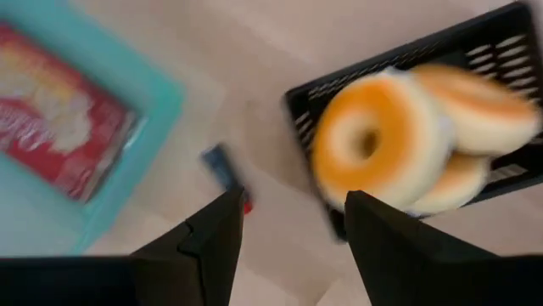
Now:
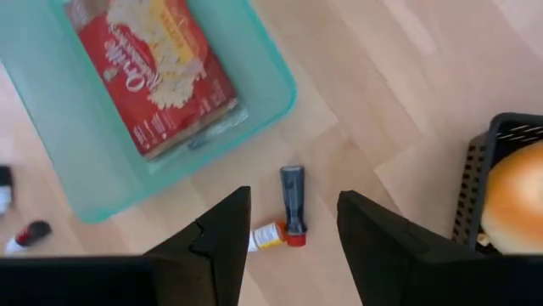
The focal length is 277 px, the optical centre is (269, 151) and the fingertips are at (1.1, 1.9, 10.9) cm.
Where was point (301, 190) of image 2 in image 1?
[226, 165]
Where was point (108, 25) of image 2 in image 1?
out of view
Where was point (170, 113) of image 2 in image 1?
[81, 152]
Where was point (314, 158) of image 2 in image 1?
[227, 130]
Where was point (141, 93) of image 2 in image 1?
[42, 148]
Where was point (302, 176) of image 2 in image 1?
[220, 152]
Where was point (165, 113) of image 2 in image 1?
[76, 154]
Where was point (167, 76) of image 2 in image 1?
[59, 121]
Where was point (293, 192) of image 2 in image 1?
[219, 170]
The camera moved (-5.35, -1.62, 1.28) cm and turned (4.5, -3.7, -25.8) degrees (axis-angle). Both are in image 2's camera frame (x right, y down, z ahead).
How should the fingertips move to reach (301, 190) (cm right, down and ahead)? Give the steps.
Match in image 1: (226, 165)
Lens distortion: small
With the camera's turn undone = (226, 165) rotated by (-4.5, 3.7, 25.8) degrees = (237, 170)
Parallax in x = 237 - 301 = -64 px
Pixels from centre = 237 - 269 = -32 px
Depth = (focal length * move right - pixels from centre * move ahead) / parallax = (277 * (-5.35) - (-32) * 1.28) / (-64) = (-1481.95 - (-40.96)) / (-64) = -1440.99 / (-64) = 22.5 cm
Right of the camera = (x - centre x) * depth / focal length = (301 - 269) * 22.5 / 277 = 2.6 cm
Down from the camera = (y - centre y) * depth / focal length = (190 - 151) * 22.5 / 277 = 3.2 cm
Offset = (right, down, depth) - fingertips = (2.6, 3.2, 22.5) - (1.1, 1.9, 10.9) = (1.5, 1.3, 11.6) cm
Would closing now pinch that exact spot? no
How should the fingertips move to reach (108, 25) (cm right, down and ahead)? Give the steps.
Match in image 1: out of view, so can't triangulate
Depth by eye: about 24.3 cm
Right of the camera: about -14.4 cm
Down from the camera: about -11.1 cm
Offset = (right, down, depth) - fingertips = (-14.4, -11.1, 24.3) - (1.1, 1.9, 10.9) = (-15.5, -13.0, 13.4) cm
Would closing now pinch that exact spot? no
